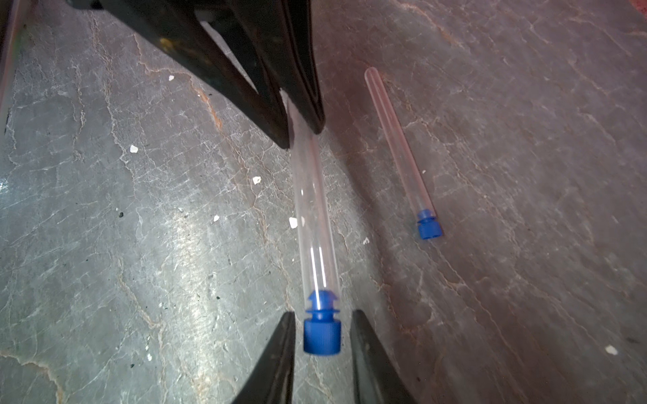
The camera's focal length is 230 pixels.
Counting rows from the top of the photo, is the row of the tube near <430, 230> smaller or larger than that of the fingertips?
smaller
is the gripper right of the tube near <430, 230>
no
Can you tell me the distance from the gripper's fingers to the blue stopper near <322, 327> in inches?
0.4
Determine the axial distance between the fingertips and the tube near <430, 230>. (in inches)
3.2
